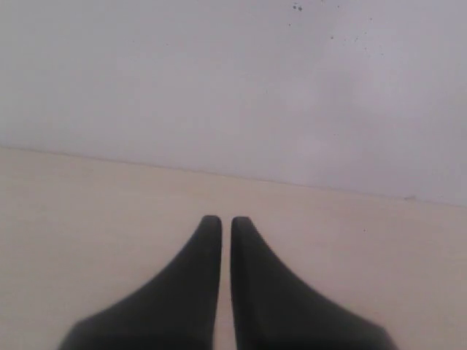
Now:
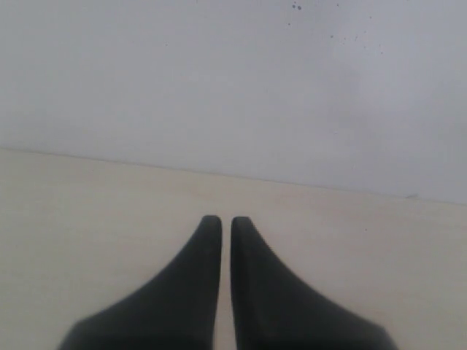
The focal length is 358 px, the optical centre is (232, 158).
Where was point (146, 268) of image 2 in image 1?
[145, 268]
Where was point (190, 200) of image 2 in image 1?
[189, 200]
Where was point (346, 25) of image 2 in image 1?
[346, 27]
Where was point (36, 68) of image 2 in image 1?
[36, 67]
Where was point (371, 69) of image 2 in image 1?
[370, 70]
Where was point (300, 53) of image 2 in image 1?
[301, 54]
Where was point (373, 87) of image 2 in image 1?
[373, 88]
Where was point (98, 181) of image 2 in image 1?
[97, 181]
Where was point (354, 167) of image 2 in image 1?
[353, 168]
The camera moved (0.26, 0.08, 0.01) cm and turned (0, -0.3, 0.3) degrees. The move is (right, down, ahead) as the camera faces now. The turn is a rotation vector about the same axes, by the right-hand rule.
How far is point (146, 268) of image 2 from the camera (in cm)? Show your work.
Match in image 1: (145, 268)
Lens distortion: small
With the camera's turn undone = (145, 268) rotated by (0, 0.3, -0.3) degrees = (148, 268)
Parallax in x = 148 − 146 = 2 px, too small to triangulate
Estimated depth ≈ 42.9 cm
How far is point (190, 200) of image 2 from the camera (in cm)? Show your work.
Match in image 1: (189, 200)
Lens distortion: small
With the camera's turn undone = (189, 200) rotated by (0, 0.3, -0.3) degrees = (191, 200)
Parallax in x = 191 − 190 = 1 px, too small to triangulate
Estimated depth ≈ 58.5 cm
